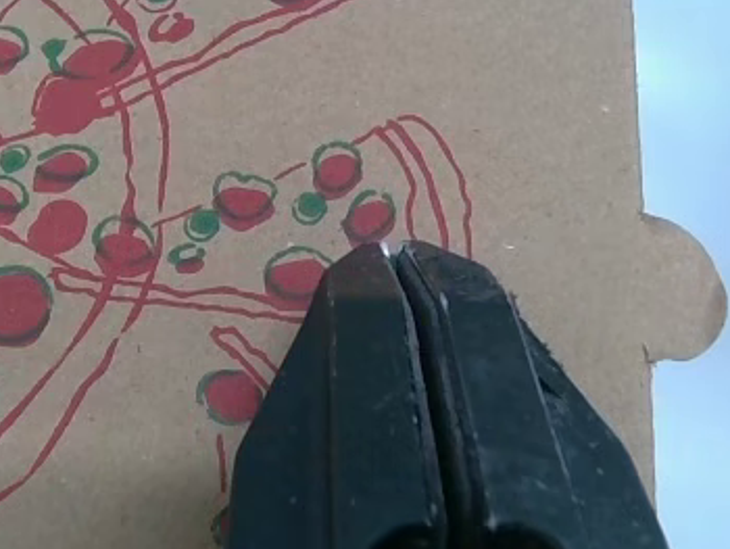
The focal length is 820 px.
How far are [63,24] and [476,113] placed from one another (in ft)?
0.206

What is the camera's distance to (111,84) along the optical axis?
0.380 ft

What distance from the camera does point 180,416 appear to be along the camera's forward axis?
0.099 m

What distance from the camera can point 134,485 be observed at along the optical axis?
3.75 inches

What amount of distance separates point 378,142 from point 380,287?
0.129 feet

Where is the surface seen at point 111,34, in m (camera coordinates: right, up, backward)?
(-0.038, 0.036, -0.119)

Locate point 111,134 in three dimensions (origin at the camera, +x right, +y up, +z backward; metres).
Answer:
(-0.035, 0.019, -0.113)

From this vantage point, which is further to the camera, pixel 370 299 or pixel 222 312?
pixel 222 312

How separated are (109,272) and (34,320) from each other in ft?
0.036

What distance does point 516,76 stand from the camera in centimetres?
11.6

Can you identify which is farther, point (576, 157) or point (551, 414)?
point (576, 157)

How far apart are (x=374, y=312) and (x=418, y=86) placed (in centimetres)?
5.1

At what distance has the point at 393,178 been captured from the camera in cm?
11.1

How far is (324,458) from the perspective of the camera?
6.3 cm

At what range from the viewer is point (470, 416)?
0.066m

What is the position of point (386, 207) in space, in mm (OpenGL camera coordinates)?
(3, 9, -110)

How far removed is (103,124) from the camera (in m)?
0.114

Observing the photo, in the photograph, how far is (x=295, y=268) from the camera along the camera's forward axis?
10.8cm

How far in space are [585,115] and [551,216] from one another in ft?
0.055

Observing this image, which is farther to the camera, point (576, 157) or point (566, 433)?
point (576, 157)

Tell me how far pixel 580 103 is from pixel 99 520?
0.082 m
